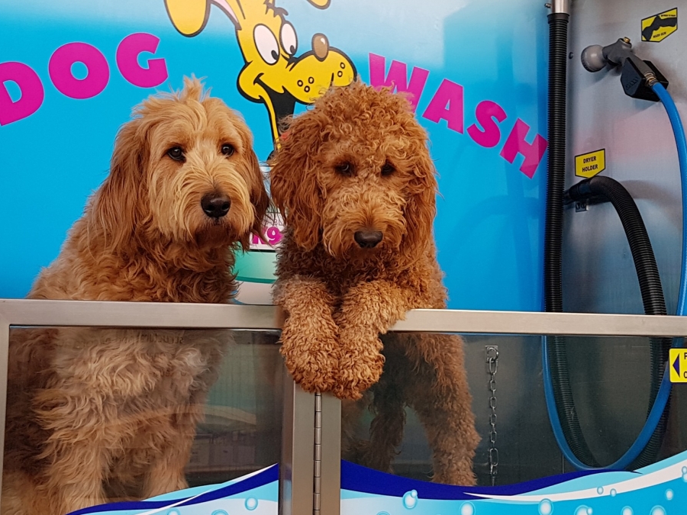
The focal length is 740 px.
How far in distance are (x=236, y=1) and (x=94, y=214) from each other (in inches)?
36.0

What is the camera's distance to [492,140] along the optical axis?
2.42m

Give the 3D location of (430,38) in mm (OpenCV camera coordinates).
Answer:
(278, -698, 2373)

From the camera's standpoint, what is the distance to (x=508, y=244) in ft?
7.96

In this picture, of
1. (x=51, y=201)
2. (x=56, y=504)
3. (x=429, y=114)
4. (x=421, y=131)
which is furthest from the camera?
(x=429, y=114)

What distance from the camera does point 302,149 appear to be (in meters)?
1.46

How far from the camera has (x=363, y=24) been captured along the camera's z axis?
229 cm

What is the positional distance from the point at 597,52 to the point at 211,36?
1.16 metres

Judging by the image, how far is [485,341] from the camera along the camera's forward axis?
147 cm

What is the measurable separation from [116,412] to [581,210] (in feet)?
5.31

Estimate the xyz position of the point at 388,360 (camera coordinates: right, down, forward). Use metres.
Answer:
(0.08, 0.20, 1.41)

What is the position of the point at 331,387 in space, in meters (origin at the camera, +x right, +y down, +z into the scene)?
(-0.02, 0.23, 1.31)

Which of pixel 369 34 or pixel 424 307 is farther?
pixel 369 34

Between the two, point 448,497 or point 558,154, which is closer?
point 448,497

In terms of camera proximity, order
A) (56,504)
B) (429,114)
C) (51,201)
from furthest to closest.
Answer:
(429,114), (51,201), (56,504)

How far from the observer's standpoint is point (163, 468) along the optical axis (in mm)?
1268

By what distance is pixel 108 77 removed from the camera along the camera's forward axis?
1994mm

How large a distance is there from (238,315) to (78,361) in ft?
0.92

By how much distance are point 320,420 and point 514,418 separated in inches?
17.4

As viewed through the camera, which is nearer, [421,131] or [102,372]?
[102,372]

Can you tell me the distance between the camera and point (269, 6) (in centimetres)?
217

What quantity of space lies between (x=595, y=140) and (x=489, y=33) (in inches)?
19.5

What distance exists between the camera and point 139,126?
150cm
